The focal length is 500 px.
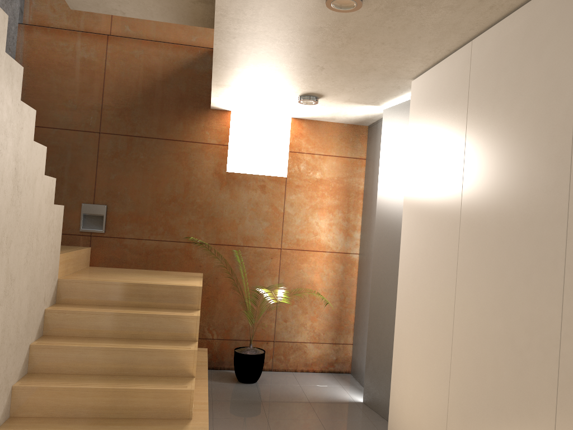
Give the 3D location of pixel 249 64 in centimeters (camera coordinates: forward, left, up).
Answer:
(341, 26, 104)

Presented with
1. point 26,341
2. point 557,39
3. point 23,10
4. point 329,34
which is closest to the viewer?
point 557,39

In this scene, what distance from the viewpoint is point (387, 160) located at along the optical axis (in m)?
4.13

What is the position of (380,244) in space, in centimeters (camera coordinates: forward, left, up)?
(413, -78, -25)

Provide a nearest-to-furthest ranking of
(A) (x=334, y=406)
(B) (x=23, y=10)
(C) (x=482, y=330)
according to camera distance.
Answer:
(C) (x=482, y=330), (A) (x=334, y=406), (B) (x=23, y=10)

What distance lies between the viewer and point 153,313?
3.52 metres

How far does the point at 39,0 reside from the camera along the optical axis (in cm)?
469

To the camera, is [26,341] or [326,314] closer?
[26,341]

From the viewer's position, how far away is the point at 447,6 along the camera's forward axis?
2353 millimetres

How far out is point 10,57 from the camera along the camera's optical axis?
252cm

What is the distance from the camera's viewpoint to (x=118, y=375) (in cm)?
322

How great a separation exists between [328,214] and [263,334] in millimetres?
1357

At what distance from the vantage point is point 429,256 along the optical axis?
9.81ft

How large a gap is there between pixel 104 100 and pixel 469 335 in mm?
3815

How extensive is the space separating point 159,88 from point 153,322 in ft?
7.70

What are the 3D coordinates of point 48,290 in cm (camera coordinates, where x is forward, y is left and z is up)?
(344, 165, -52)

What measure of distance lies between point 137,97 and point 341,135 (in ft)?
6.64

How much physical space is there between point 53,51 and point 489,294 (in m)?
4.30

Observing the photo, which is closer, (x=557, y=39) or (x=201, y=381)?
(x=557, y=39)

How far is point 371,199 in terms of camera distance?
479 centimetres

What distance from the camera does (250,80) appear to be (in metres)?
3.79

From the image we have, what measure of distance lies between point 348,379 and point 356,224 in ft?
5.00

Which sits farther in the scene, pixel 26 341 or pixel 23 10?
pixel 23 10
